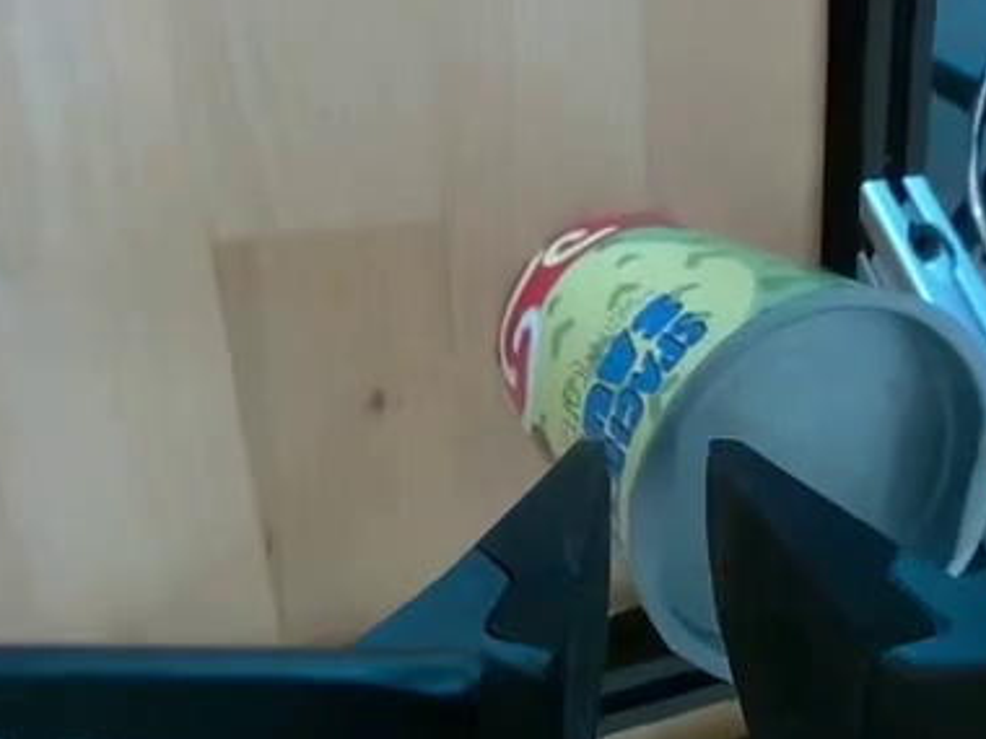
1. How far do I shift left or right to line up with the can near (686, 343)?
0.006m right
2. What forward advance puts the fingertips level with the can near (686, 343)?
0.014m
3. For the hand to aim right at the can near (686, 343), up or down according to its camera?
up
